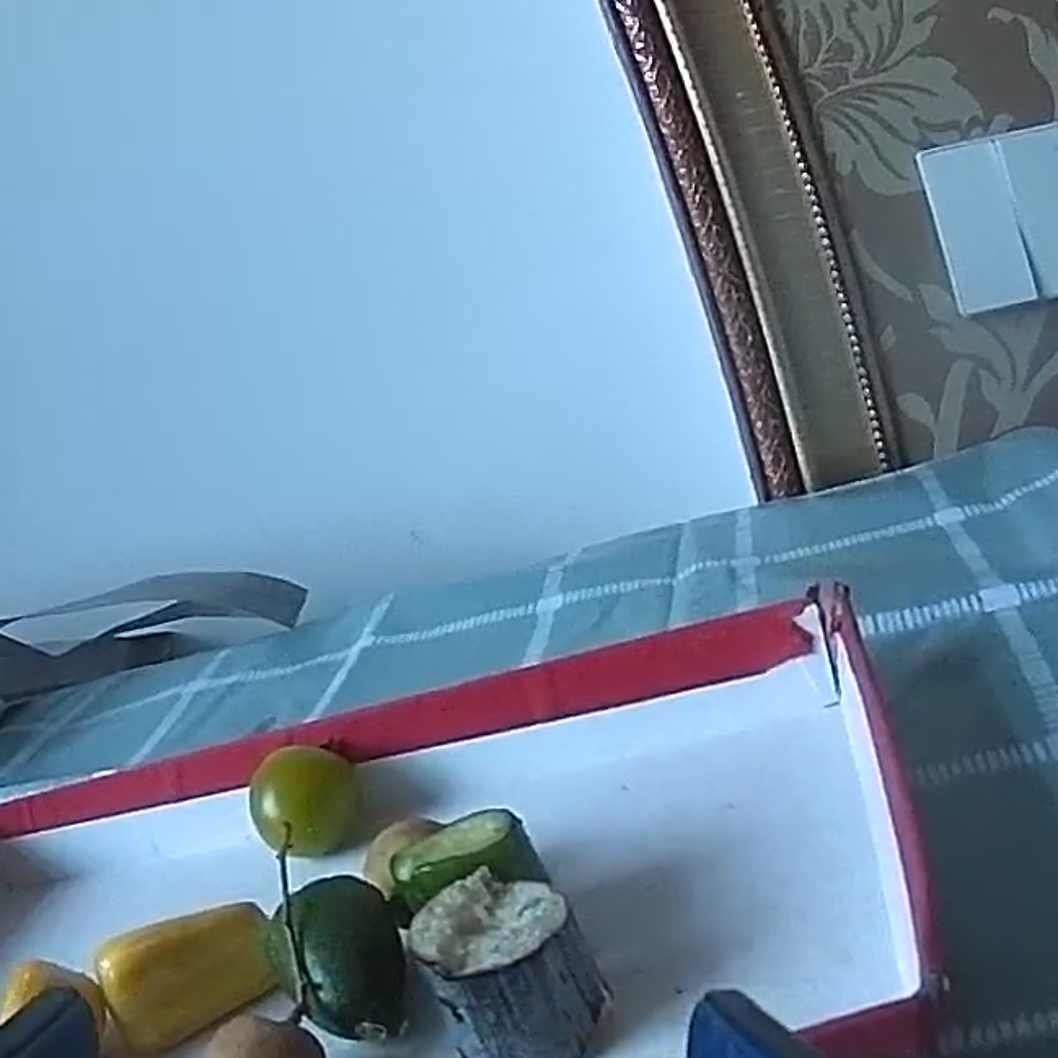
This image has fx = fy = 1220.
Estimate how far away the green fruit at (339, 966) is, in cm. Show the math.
Physical span: about 3.9 cm
Endpoints: (319, 880), (357, 1039)
Span in pixels = sqrt((357 - 319)^2 + (1039 - 880)^2) = 163 px
Depth = focal length * physical span / span in pixels = 1220 * 3.9 / 163 = 29.2 cm
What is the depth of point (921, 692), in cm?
34.2
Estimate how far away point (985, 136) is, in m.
0.518
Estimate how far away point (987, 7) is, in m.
0.489
